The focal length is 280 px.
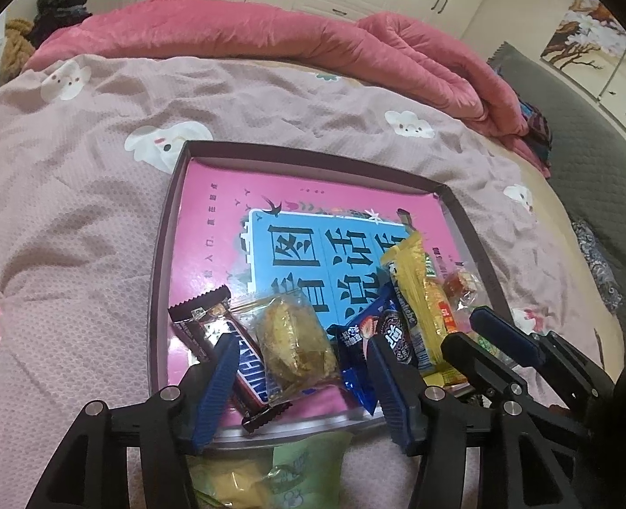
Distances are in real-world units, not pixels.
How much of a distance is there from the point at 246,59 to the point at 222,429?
2.028 feet

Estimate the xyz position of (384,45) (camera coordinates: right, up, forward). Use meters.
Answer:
(0.192, 0.553, 0.557)

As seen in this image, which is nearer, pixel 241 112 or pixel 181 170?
pixel 181 170

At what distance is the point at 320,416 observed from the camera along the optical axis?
15.0 centimetres

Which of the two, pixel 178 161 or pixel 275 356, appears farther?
pixel 178 161

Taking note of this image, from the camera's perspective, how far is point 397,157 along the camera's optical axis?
1.093ft

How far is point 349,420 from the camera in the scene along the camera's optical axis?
153 millimetres

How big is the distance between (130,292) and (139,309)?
0.01 m

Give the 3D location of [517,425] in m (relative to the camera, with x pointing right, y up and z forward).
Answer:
(0.063, -0.051, 0.054)

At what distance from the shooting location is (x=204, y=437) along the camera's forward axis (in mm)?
63

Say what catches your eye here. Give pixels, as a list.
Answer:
- crinkly clear-wrapped pastry [296,346]

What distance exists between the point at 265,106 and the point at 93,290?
0.940 feet

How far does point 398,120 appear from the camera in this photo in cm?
41.3

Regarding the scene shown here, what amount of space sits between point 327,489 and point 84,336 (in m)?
0.18

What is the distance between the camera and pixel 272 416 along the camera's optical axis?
12.9 centimetres

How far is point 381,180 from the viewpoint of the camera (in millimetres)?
290

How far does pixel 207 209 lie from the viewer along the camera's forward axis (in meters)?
0.21

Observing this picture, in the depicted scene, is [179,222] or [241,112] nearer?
[179,222]
